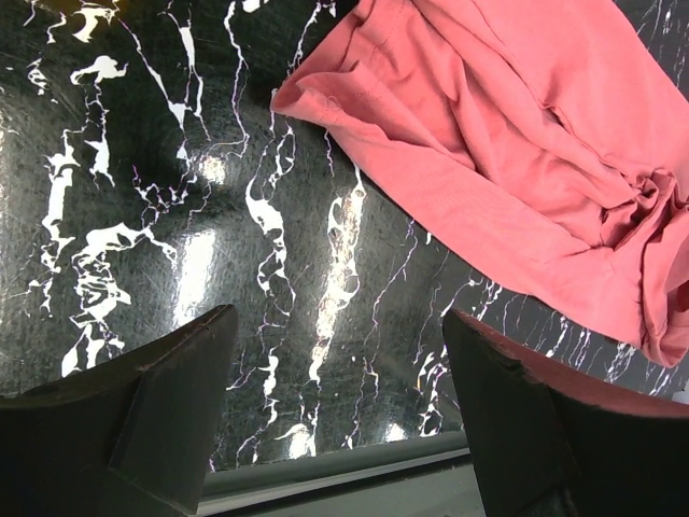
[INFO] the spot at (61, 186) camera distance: 7in
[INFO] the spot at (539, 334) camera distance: 17in
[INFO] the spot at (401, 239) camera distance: 12in
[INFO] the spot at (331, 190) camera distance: 10in
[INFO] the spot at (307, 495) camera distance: 13in
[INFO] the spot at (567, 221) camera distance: 15in
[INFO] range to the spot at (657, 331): 20in
